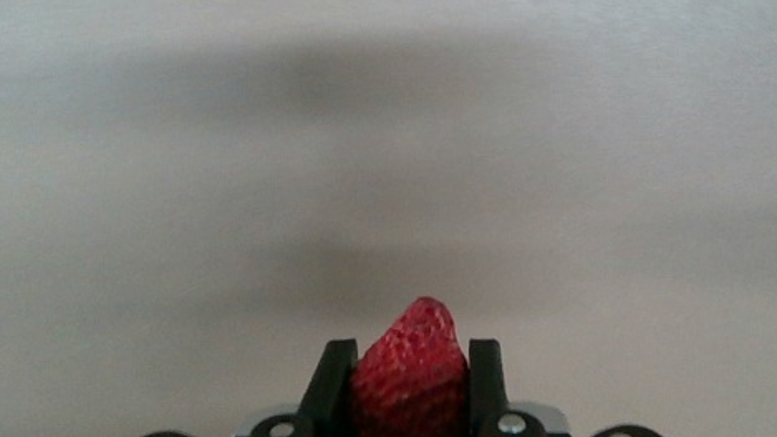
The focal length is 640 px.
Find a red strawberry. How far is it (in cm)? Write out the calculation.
Position in the image: (411, 378)
Endpoints: (352, 377), (468, 381)
Apparent size = sqrt((468 - 352)^2 + (381 - 377)^2) = 116 px
True size: about 2.6 cm
Depth = focal length * true size / apparent size = 640 * 2.6 / 116 = 14.3 cm
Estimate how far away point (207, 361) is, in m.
0.27
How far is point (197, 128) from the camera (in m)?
0.25
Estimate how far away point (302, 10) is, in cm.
24.3
